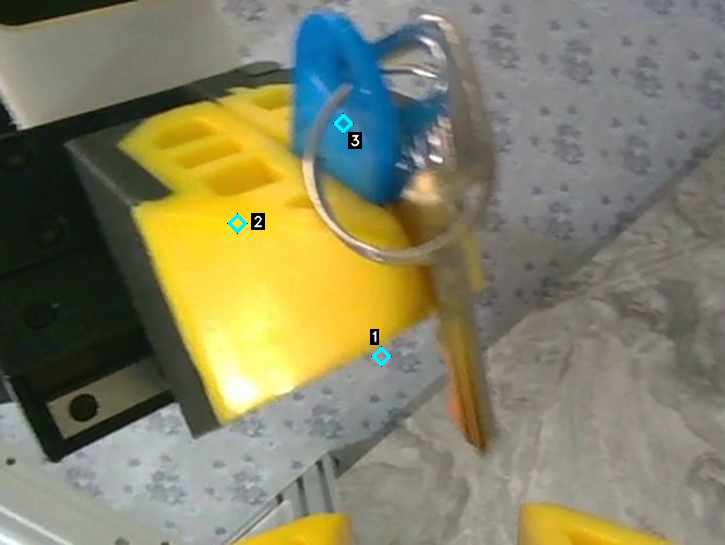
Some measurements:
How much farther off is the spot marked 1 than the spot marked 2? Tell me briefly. Approximately 0.709 m.
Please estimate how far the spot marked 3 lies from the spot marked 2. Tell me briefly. Best guess: 0.019 m.
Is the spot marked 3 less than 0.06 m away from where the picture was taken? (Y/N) N
